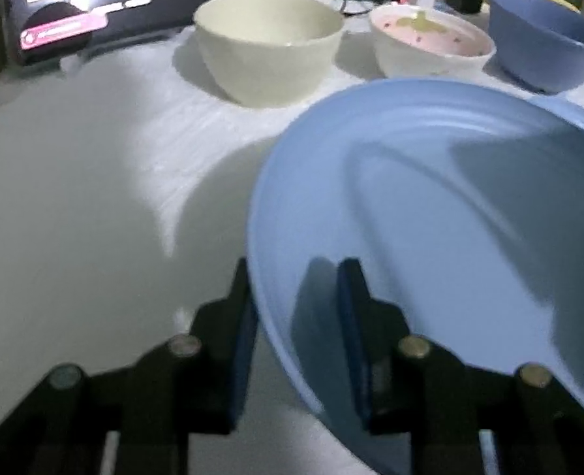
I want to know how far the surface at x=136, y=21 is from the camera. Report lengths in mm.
~335 mm
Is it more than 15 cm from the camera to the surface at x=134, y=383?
No
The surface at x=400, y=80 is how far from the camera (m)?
~0.176 m
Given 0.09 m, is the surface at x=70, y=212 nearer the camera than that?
No
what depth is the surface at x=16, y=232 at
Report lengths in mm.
~204 mm
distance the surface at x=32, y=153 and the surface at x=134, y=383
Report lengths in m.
~0.252 m
